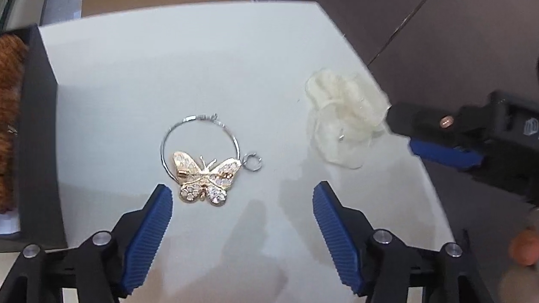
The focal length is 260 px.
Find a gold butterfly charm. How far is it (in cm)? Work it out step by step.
Location: (201, 184)
Edge pixels: (177, 176), (232, 183)
Apparent size = sqrt((232 - 177)^2 + (183 - 176)^2) = 55 px
Real size ≈ 3.5 cm
Depth = focal length * real size / apparent size = 260 * 3.5 / 55 = 16.5 cm
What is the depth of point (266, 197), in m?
0.166
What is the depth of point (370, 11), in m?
0.587
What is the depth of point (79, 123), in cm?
15.0
